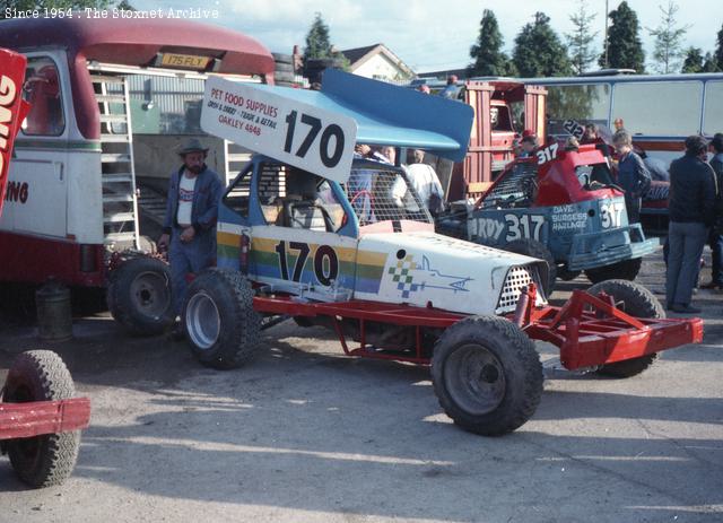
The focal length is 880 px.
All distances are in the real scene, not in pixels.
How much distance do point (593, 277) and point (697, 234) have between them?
73.1 inches

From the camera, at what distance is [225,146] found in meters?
10.3

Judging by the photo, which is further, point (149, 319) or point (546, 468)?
point (149, 319)

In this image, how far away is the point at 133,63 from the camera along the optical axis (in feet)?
30.0

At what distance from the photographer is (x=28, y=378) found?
490 cm

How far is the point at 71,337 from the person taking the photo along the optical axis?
893 cm

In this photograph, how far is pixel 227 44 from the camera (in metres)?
9.85

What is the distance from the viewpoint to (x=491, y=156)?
56.8 feet

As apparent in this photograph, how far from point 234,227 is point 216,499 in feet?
11.8

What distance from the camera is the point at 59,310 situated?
8750 mm

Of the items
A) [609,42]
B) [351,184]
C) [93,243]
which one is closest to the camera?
[351,184]

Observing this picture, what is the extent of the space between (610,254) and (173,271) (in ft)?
16.1

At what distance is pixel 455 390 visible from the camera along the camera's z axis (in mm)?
5949

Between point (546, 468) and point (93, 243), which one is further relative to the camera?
point (93, 243)

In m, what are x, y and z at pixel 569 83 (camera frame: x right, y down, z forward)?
(5.22, -4.47, 22.11)

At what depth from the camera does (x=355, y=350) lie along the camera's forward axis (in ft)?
23.6

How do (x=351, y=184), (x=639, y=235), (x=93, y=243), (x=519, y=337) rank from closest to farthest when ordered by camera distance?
(x=519, y=337), (x=351, y=184), (x=93, y=243), (x=639, y=235)

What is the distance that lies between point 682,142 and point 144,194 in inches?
519

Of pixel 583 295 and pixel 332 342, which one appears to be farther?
pixel 332 342

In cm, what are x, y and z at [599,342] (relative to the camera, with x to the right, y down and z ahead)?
(161, 55, 598)

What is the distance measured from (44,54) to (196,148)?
1837mm

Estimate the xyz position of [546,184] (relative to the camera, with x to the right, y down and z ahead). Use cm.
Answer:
(213, -89, 1020)

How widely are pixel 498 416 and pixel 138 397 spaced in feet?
9.35
